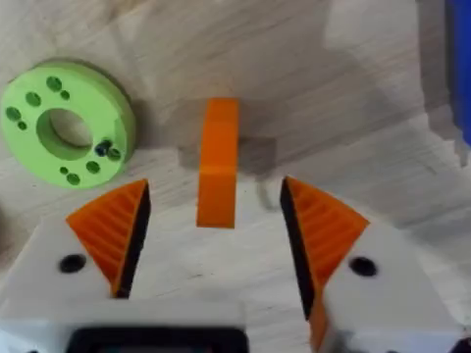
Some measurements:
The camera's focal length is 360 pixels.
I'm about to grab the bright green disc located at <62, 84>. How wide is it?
8.8 centimetres

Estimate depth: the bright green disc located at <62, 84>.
22.2 centimetres

